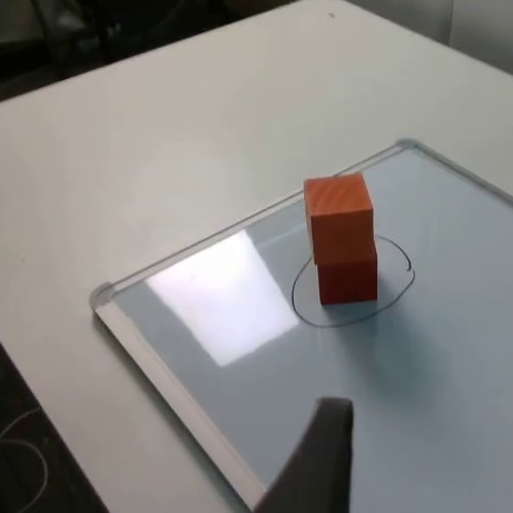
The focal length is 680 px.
Input: will need to grip the orange block seen at (337,201), how wide is it
Round it. Tell me briefly.
Output: Close to 5 cm.
Input: please estimate depth for the orange block seen at (337,201)
Round it. Tell me briefly.
Output: Around 53 cm.
